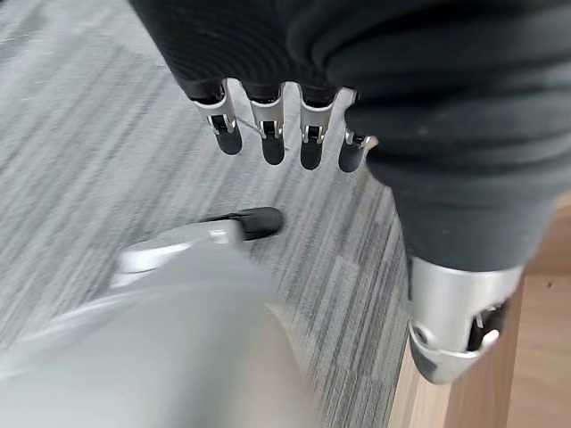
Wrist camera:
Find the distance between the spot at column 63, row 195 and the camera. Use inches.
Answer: 20.5 in
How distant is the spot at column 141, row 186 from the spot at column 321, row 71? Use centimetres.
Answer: 59.8 cm
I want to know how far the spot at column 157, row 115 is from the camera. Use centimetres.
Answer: 60.7 cm
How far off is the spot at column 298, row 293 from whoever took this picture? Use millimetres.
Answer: 654 mm
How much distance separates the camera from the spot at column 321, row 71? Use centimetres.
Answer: 6.2 cm
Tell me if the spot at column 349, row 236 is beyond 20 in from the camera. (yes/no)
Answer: yes
